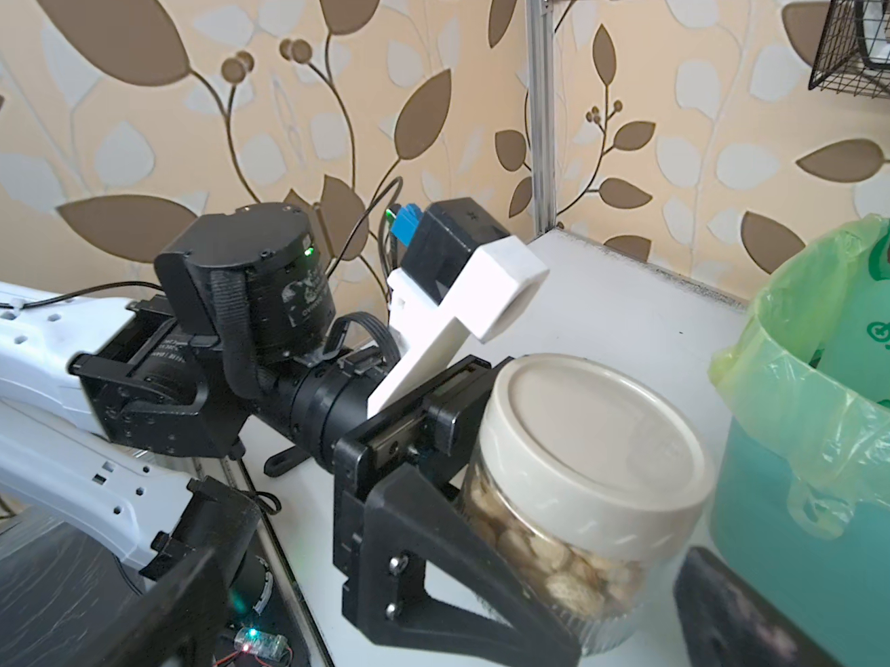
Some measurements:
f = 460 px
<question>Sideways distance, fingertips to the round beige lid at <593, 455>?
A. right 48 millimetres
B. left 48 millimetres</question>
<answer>A</answer>
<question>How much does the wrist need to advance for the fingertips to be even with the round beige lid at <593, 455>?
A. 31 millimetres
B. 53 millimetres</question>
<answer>B</answer>
